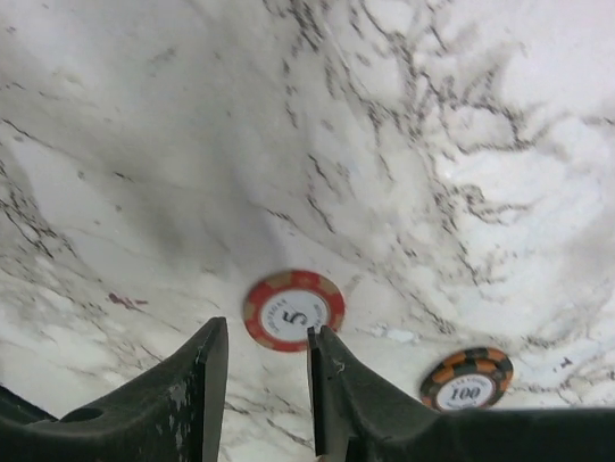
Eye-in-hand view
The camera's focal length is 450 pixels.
Looking at this photo, what's the depth of the marble?
Approx. 136mm.

Looking at the picture, what's the actual width of the stray poker chip seen at 291,302?
Approx. 40mm.

Checking: how far is the stray poker chip seen at 291,302 from my camera right now?
Approx. 174mm.

